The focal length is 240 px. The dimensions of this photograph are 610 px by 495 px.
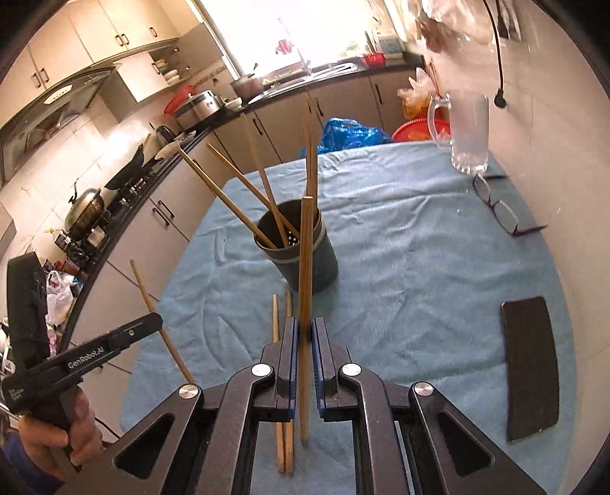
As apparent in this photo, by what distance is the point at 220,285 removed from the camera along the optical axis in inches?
15.28

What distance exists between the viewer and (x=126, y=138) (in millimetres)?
1179

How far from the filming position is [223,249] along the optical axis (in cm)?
44.7

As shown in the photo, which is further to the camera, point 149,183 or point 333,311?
point 149,183

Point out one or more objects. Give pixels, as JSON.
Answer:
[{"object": "glass mug", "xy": [467, 133]}]

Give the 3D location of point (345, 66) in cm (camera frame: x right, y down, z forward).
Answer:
(28.0, -124.3, 107.3)

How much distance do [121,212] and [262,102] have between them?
3.355 ft

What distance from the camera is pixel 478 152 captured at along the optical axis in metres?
0.294

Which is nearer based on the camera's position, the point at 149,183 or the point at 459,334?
the point at 459,334

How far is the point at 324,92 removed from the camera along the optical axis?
1072 millimetres

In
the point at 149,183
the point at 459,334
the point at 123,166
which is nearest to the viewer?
the point at 459,334

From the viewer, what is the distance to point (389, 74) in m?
0.891

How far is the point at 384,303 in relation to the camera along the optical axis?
10.47 inches

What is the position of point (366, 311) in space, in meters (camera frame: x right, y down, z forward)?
(0.079, 0.058, 0.269)

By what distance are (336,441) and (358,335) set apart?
0.124 meters

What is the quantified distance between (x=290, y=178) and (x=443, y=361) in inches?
18.53

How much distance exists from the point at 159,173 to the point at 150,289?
630 millimetres

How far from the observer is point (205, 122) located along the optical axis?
1.319 metres
